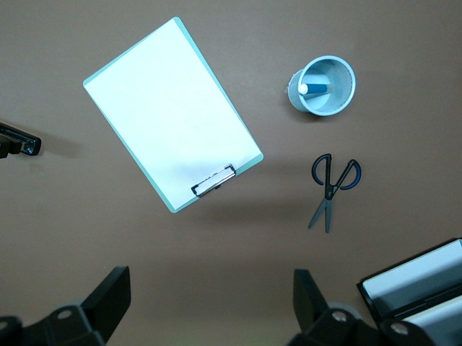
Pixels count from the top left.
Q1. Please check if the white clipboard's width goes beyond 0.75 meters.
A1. Nope.

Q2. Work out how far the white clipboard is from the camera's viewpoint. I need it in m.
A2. Looks like 0.530 meters.

